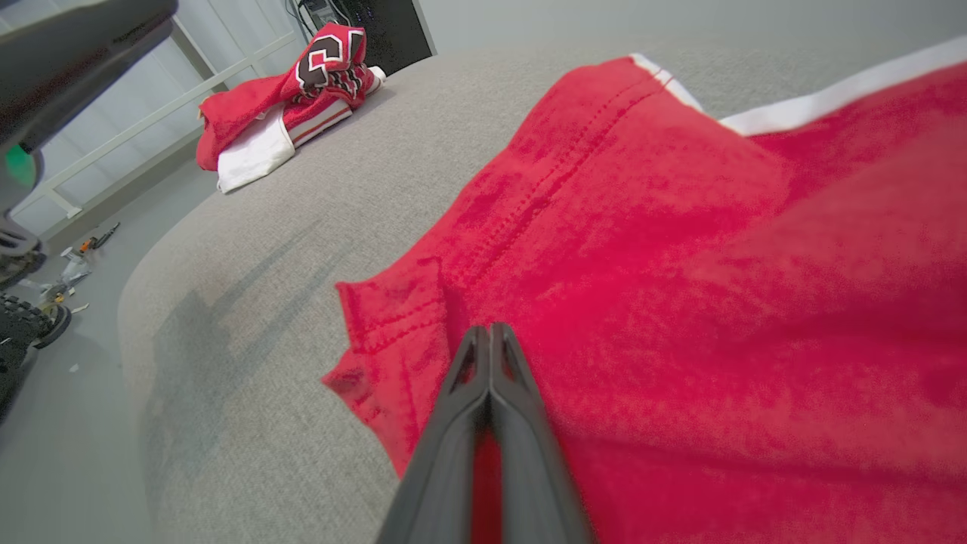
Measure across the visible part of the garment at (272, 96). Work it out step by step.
Physical size ≈ 16.4 cm
Edges: (205, 126), (364, 56)
Apparent size = √((364 − 205)² + (126 − 56)²) = 174 px
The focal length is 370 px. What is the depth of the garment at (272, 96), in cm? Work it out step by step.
Depth = focal length × physical size / apparent size = 370 × 16.4 / 174 = 34.9 cm
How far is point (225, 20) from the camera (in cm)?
198.4
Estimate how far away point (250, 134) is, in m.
0.348
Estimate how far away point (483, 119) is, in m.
0.251
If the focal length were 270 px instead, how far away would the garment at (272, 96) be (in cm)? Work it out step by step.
Depth = focal length × physical size / apparent size = 270 × 16.4 / 174 = 25.4 cm
